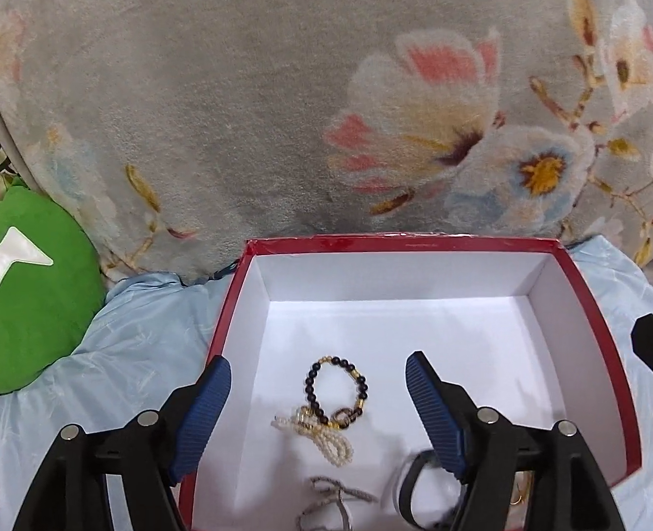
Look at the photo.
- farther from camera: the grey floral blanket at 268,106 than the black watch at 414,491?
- yep
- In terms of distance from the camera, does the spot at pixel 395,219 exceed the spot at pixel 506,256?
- yep
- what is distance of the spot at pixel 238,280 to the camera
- 24.7 cm
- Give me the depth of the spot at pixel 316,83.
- 22.7 cm
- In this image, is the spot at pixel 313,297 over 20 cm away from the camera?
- yep
